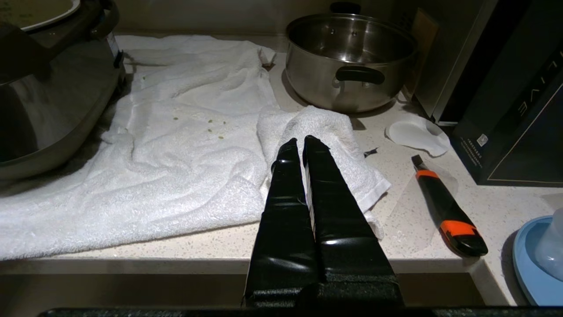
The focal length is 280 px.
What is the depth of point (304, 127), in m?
0.39
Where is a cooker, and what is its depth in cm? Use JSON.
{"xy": [53, 97], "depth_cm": 34.4}
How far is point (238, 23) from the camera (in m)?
0.71
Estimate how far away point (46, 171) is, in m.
0.38
